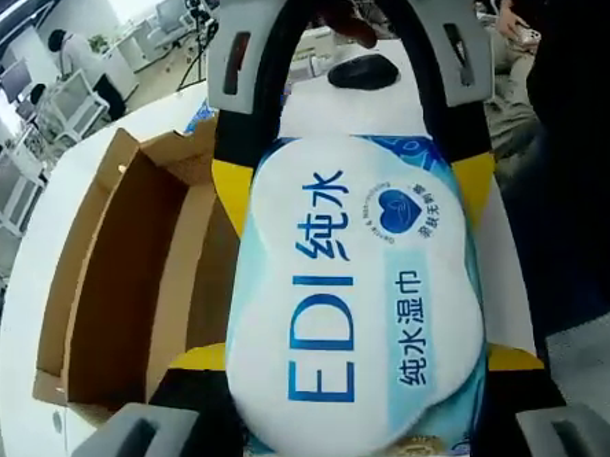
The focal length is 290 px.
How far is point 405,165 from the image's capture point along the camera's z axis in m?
0.097

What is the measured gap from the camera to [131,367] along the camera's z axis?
0.775ft

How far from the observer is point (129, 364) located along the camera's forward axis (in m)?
0.236

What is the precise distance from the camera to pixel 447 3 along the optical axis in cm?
7.0

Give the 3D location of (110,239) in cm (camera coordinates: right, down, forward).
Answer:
(-20.0, 1.2, 24.7)

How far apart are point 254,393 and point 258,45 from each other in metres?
0.113

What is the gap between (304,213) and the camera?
3.63 inches

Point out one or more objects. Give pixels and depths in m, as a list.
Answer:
- open box [124,277]: 0.256 m
- wipes pack [360,291]: 0.077 m

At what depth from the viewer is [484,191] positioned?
0.335ft

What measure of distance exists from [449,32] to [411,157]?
5.2 cm

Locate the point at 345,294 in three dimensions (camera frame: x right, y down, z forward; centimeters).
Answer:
(1.1, 1.8, 7.8)

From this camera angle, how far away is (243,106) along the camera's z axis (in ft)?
0.339

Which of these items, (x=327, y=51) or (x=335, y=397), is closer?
(x=335, y=397)

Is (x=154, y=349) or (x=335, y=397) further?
(x=154, y=349)

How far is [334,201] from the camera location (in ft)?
0.305

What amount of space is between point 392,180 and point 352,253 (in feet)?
0.100

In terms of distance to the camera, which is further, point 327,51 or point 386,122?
point 327,51

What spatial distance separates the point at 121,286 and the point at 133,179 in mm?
116
